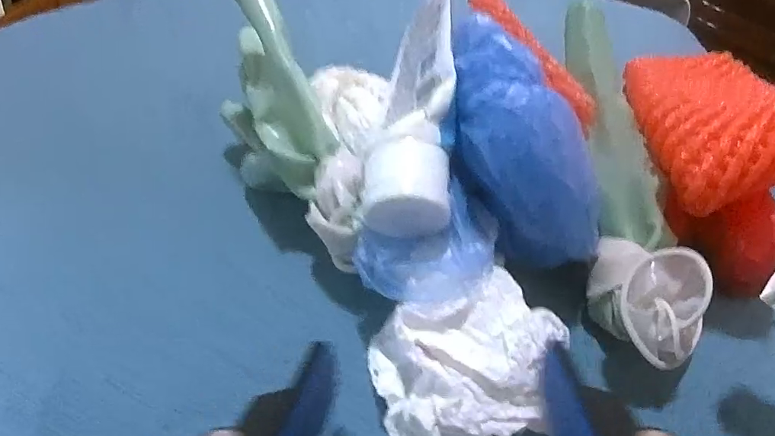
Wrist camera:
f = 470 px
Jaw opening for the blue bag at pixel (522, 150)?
roughly 42 mm
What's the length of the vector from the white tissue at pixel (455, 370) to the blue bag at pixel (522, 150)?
roughly 68 mm
